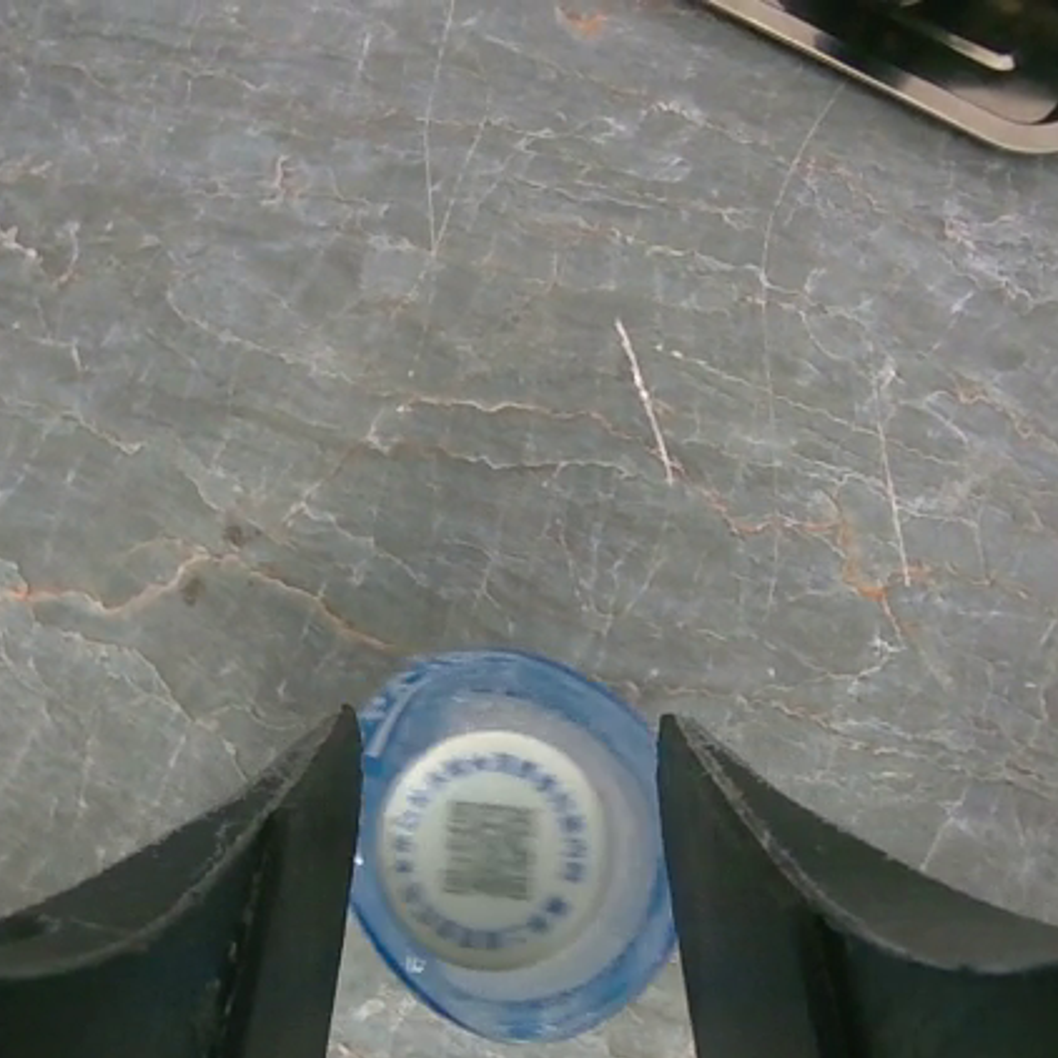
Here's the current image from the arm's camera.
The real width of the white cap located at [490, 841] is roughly 3.6 cm.
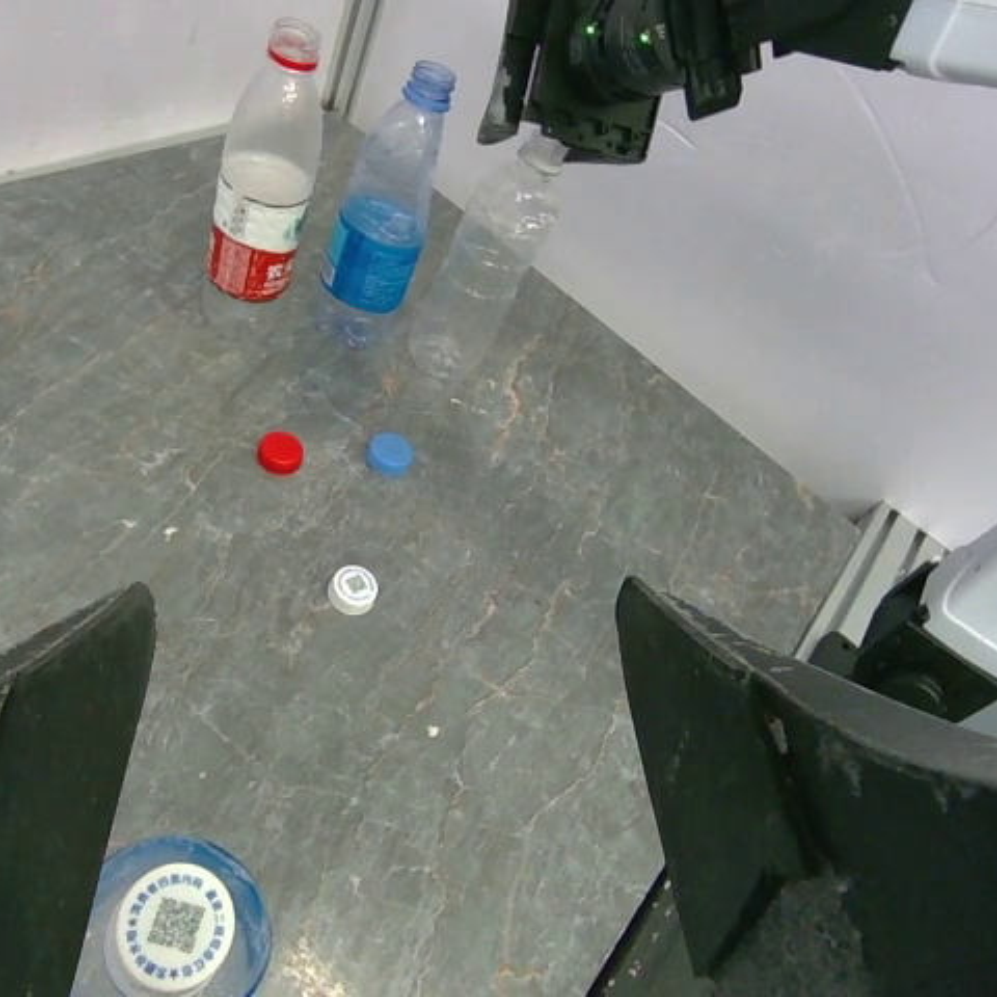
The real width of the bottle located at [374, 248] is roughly 5.9 cm.
